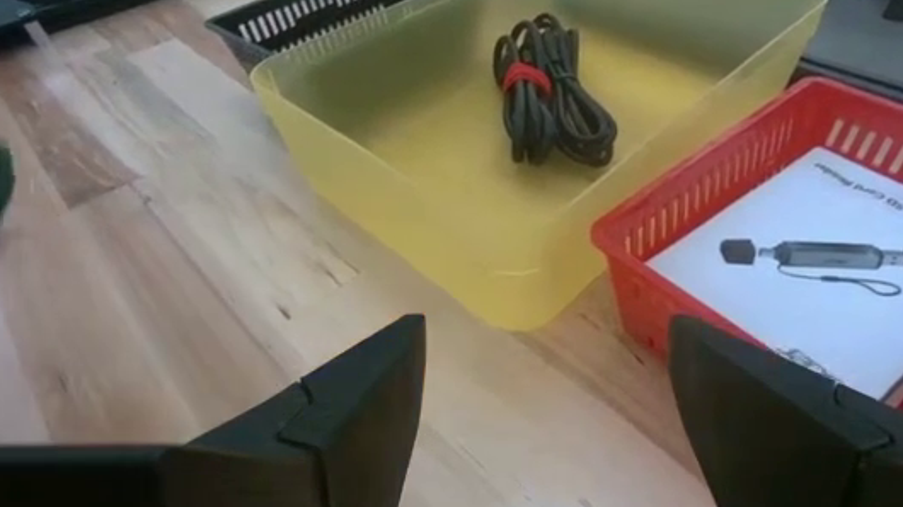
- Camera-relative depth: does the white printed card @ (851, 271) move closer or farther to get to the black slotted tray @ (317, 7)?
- Farther.
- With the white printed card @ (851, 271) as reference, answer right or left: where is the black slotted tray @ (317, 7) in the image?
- Left.
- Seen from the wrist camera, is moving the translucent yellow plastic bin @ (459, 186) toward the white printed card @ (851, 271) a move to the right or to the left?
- Right.
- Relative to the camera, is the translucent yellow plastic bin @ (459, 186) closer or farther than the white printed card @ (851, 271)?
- Farther.
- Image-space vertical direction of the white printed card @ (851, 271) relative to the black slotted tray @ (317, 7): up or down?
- Down.
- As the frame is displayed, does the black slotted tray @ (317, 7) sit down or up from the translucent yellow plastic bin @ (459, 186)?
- Up.
